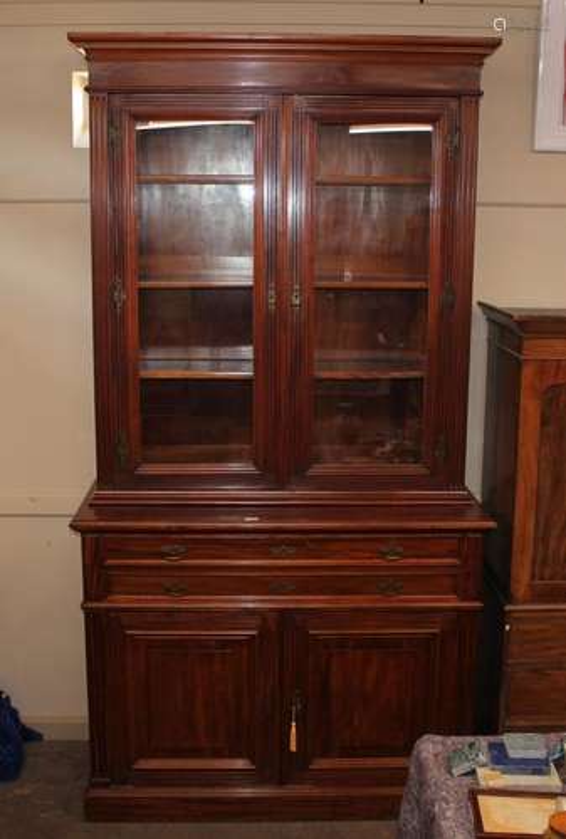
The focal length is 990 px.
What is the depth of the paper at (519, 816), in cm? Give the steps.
Opposite edges: (476, 800), (560, 803)
True span: about 16.5 cm
Span in pixels = sqrt((560 - 476)^2 + (803 - 800)^2) = 84 px
Depth = focal length * true span / span in pixels = 990 * 16.5 / 84 = 194.5 cm
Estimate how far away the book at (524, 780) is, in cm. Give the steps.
Opposite edges: (476, 779), (561, 780)
True span: about 17.7 cm
Span in pixels = sqrt((561 - 476)^2 + (780 - 779)^2) = 85 px
Depth = focal length * true span / span in pixels = 990 * 17.7 / 85 = 206.2 cm
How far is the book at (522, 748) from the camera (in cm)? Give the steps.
Opposite edges: (504, 746), (547, 746)
True span: about 9.4 cm
Span in pixels = 547 - 504 = 43 px
Depth = focal length * true span / span in pixels = 990 * 9.4 / 43 = 216.4 cm
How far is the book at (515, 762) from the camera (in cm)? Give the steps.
Opposite edges: (487, 751), (550, 767)
True span: about 13.8 cm
Span in pixels = sqrt((550 - 487)^2 + (767 - 751)^2) = 65 px
Depth = focal length * true span / span in pixels = 990 * 13.8 / 65 = 210.2 cm
